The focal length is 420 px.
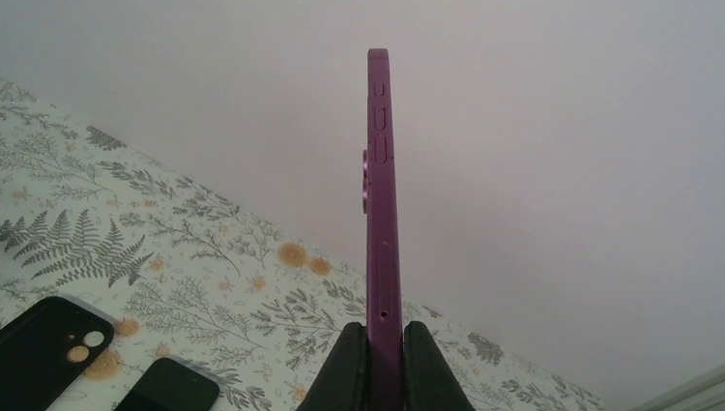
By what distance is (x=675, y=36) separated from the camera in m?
0.32

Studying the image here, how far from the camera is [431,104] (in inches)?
16.73

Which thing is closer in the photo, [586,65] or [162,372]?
[586,65]

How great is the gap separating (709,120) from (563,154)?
0.12 metres

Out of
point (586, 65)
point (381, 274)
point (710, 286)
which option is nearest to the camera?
point (381, 274)

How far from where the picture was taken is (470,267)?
20.89 inches

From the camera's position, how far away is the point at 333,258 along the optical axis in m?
0.59

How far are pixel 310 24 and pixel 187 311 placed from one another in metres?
0.33

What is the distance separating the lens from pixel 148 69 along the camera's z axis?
0.51 meters

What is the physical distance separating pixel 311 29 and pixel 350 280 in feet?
1.06

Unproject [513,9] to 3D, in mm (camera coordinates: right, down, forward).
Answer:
(132, -171, 351)

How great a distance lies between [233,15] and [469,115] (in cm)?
26.8

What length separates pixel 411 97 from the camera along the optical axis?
427 mm

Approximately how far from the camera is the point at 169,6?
0.46 meters

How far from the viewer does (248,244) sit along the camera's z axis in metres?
0.56

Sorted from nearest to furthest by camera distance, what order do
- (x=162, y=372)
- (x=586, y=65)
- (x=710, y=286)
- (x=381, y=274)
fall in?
(x=381, y=274)
(x=586, y=65)
(x=162, y=372)
(x=710, y=286)

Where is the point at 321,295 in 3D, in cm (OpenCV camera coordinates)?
(-5.2, 11.6, 54.2)

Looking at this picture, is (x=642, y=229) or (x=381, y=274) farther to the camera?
(x=642, y=229)

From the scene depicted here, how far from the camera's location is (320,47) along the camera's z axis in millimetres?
428

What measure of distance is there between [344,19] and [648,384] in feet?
2.00

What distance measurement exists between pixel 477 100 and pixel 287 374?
35.0cm

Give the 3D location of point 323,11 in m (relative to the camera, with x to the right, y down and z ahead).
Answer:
(-0.038, -0.190, 0.405)
